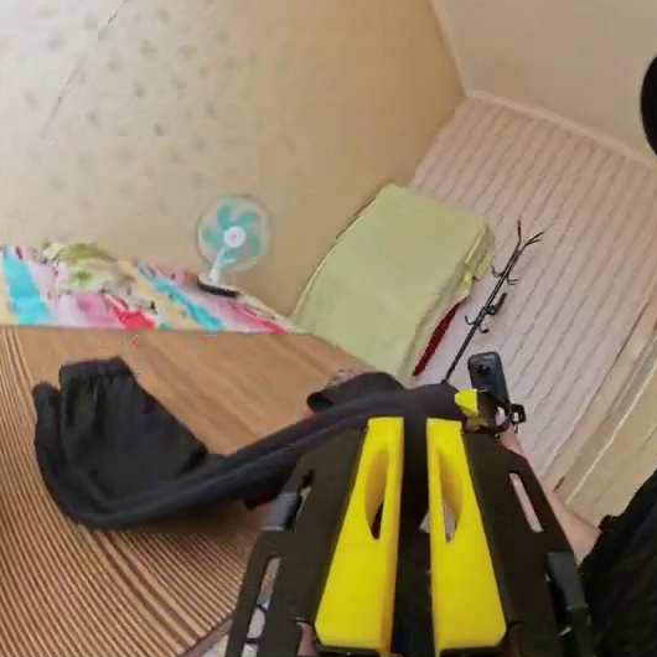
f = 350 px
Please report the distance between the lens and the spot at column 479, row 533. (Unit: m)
About 0.06 m.
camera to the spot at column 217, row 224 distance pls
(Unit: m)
About 1.49 m.
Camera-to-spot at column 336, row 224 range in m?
About 2.25 m.
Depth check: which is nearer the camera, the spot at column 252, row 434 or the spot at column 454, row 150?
The spot at column 252, row 434.
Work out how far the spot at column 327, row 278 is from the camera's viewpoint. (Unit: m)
About 2.29 m.
